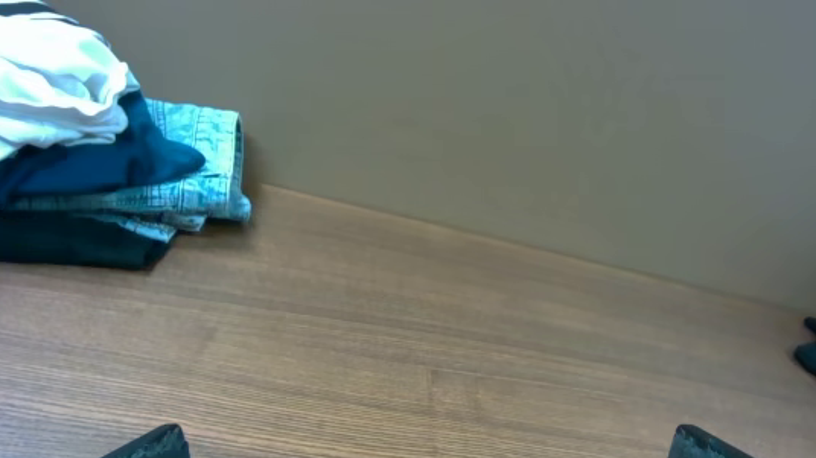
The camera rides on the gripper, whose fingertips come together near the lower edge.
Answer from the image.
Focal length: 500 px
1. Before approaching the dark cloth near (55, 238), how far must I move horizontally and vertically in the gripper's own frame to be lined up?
Left: 28.0 centimetres, then down: 6.2 centimetres.
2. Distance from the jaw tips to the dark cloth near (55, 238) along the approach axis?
26.5 centimetres.
